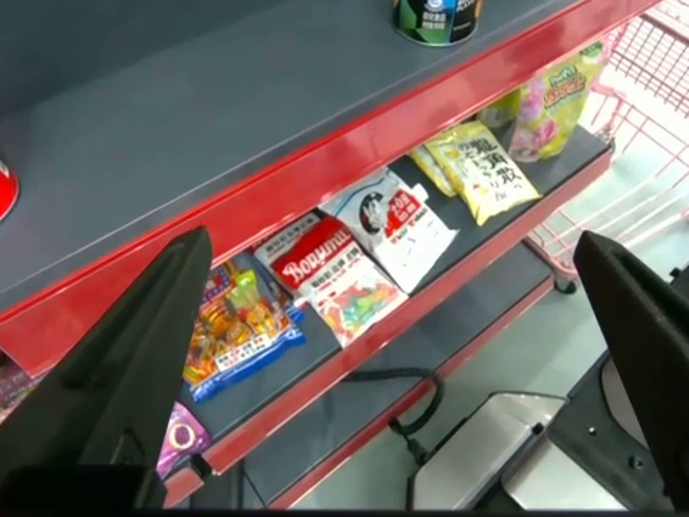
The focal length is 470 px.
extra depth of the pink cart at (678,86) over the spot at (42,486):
28.0 in
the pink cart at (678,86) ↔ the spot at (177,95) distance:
32.6 in
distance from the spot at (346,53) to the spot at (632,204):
53.0 in
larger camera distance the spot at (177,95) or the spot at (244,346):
the spot at (244,346)
